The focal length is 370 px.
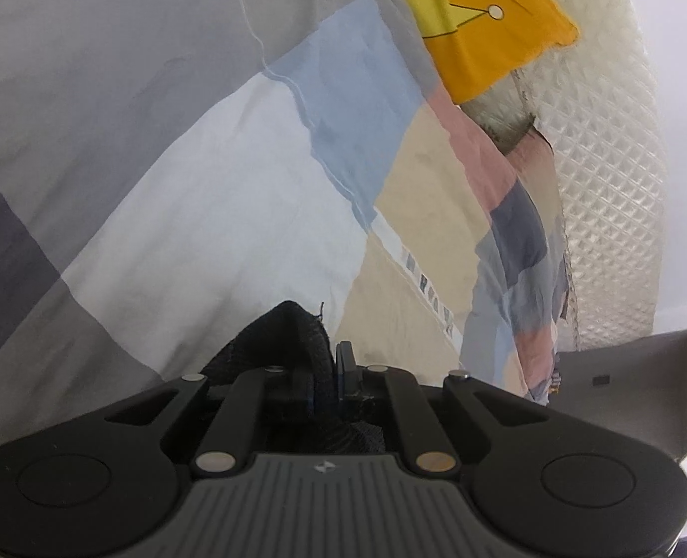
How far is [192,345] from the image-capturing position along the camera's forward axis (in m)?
0.16

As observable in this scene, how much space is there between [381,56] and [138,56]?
0.31 m

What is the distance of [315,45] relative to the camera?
0.27 meters

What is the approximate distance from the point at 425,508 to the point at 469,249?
20.20 inches

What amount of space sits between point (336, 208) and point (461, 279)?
273 mm

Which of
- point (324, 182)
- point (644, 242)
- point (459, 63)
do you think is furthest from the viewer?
point (644, 242)

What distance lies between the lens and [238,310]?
188 millimetres

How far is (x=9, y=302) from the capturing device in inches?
3.66

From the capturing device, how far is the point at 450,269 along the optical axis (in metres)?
0.46

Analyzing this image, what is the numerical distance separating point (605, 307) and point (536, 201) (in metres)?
0.70

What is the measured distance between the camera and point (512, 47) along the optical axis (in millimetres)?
556

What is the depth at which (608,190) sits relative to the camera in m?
0.83

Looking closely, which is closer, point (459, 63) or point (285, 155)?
point (285, 155)

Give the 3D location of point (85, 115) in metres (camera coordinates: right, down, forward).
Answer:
(-0.111, -0.070, 0.122)

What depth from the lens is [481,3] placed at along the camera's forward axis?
1.630ft

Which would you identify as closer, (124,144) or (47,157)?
(47,157)

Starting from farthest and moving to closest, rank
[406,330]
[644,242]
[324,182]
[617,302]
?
[617,302]
[644,242]
[406,330]
[324,182]

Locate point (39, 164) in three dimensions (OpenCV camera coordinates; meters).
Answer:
(-0.118, -0.044, 0.105)

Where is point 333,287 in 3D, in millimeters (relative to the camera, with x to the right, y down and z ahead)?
(-7, 6, 259)

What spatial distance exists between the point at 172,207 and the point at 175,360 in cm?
7.1

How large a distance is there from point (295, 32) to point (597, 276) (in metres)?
1.20

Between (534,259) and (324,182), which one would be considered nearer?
(324,182)

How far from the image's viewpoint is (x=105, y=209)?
5.18 inches
